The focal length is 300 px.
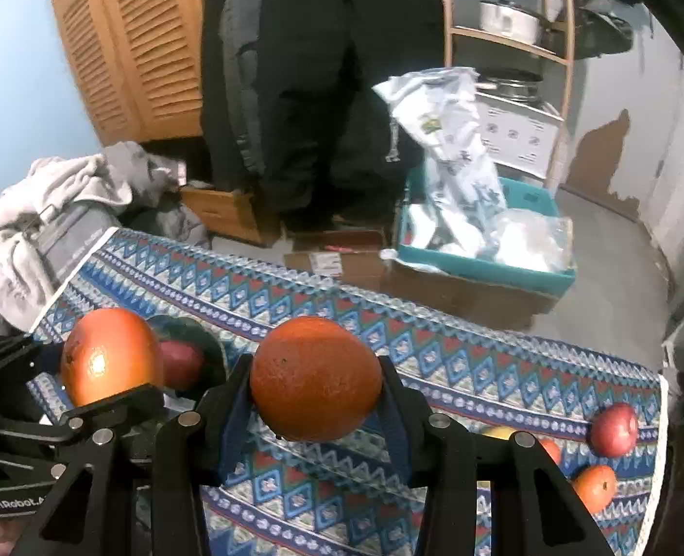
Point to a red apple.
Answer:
[612, 429]

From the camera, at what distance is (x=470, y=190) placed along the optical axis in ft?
1.596

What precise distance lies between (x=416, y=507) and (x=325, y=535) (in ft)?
0.321

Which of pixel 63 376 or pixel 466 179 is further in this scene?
pixel 466 179

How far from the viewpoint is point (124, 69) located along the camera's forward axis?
1.834ft

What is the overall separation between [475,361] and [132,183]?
91.1 cm

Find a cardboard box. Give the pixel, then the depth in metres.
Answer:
(463, 288), 0.517 metres

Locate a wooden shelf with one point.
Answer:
(512, 44)

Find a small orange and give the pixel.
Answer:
(594, 486)

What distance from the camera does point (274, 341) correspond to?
102mm

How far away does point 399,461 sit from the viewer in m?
0.073

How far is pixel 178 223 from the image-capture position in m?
0.906

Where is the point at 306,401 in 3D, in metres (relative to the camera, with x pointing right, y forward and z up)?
(-0.010, 0.086, -0.038)

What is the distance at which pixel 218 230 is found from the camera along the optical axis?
3.292 ft

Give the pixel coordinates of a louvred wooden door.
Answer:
(132, 56)

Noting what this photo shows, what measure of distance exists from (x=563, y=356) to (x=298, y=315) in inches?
14.43

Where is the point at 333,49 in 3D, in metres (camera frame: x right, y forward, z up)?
(-0.005, 0.408, 0.395)

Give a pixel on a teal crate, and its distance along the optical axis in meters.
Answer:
[487,265], 0.460 meters

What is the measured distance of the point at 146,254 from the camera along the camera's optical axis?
484 millimetres

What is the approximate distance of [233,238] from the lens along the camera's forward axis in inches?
39.94

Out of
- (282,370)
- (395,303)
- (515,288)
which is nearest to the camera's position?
(282,370)

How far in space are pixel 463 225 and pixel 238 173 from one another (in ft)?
1.659
